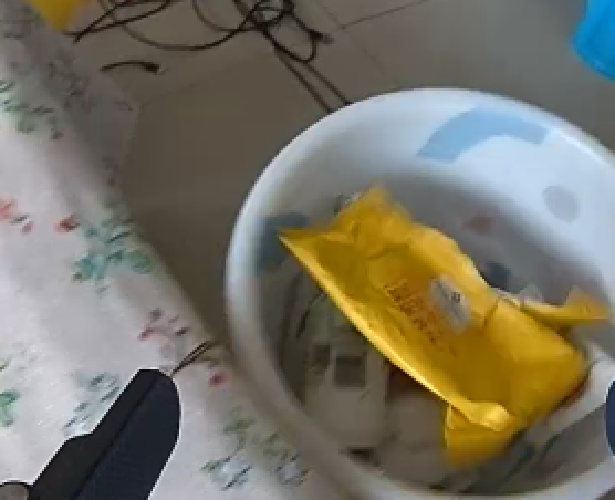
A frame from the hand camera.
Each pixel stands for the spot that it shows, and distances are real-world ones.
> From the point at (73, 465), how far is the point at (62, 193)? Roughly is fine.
~15 centimeters
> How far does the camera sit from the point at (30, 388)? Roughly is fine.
~17 centimeters
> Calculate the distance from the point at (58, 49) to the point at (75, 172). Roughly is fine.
~12 centimeters
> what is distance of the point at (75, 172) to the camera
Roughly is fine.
~22 centimeters
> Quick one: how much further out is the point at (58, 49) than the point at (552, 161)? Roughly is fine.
~6 centimeters
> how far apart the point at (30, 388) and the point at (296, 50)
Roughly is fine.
~58 centimeters
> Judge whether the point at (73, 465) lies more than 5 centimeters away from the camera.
yes
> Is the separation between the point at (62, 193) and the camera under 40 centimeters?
yes
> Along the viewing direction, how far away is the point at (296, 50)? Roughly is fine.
~67 centimeters
